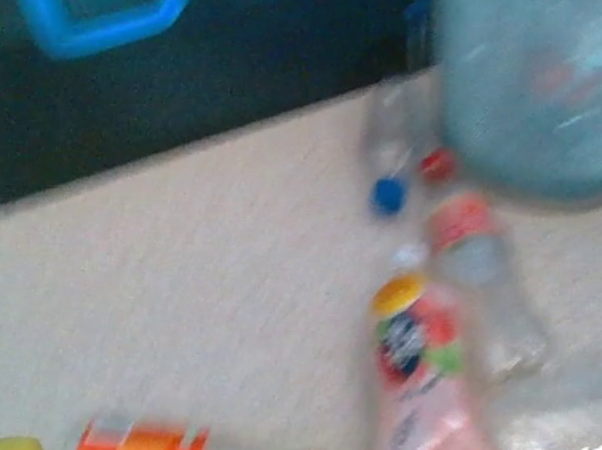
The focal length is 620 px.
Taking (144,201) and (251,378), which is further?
(144,201)

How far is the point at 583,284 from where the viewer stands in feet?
1.67

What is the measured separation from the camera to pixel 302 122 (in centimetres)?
71.0

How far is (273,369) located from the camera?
1.551 feet

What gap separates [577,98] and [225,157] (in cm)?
35.3

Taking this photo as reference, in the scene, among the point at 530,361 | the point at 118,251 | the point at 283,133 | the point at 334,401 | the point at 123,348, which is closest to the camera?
the point at 530,361

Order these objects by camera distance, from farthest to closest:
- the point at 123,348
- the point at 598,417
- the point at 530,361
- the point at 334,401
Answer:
the point at 123,348
the point at 334,401
the point at 530,361
the point at 598,417

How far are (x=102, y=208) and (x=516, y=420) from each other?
439mm

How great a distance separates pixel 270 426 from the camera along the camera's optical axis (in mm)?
438

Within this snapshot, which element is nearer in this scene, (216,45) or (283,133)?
(216,45)

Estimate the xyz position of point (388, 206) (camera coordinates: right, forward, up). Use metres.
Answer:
(0.079, 0.559, 0.016)

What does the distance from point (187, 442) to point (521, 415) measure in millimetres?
205

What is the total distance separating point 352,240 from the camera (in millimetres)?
567

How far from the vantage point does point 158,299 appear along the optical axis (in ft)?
1.75

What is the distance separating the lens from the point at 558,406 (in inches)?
14.95

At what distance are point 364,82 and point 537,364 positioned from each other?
0.43 meters

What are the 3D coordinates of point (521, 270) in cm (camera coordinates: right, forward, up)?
(18.8, 52.5, -3.9)

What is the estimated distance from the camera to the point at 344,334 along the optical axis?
491 mm

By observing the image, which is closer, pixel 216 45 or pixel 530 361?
pixel 530 361

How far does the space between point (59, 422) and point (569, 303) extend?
0.41 meters

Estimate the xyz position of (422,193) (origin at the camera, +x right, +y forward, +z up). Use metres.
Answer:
(0.116, 0.592, 0.029)

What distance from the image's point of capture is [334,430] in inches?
17.01

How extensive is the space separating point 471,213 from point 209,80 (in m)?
0.31
